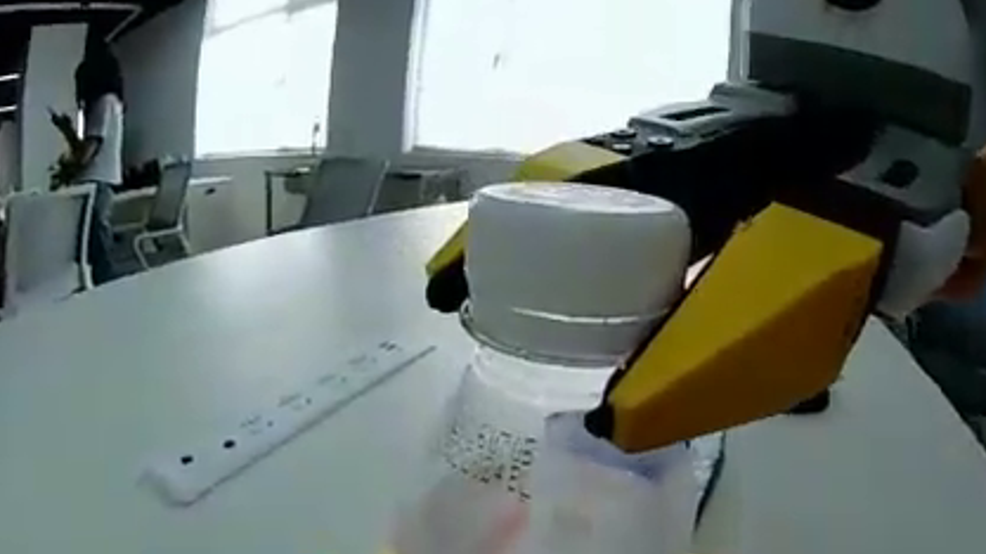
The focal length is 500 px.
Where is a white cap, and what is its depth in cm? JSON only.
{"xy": [575, 263], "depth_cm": 6.4}
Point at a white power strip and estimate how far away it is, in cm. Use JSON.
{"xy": [185, 474], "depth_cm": 24.9}
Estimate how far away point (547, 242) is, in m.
0.07
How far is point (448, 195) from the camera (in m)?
2.53
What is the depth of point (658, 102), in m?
2.22
